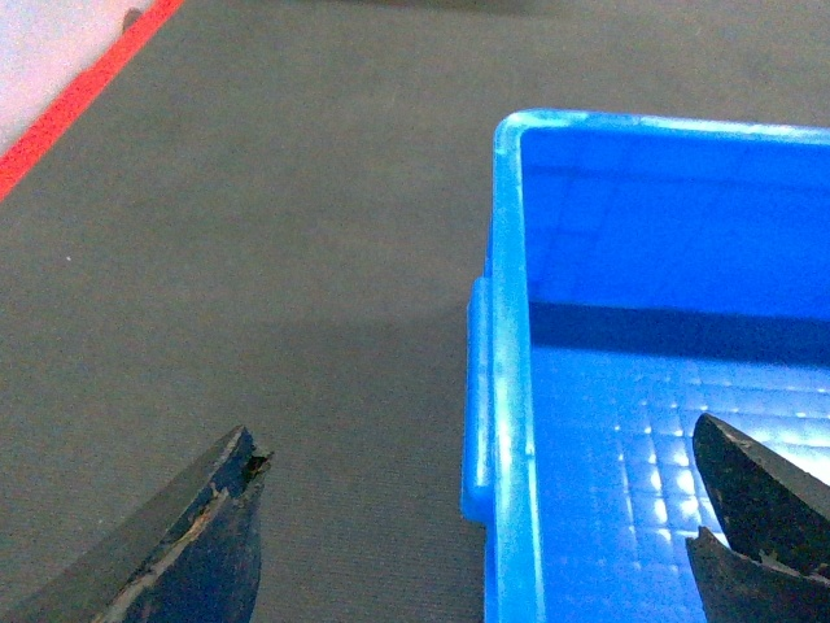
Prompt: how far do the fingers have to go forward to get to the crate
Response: About 283 millimetres along the axis.

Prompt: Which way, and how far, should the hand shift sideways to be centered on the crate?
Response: Something like 166 millimetres to the right.

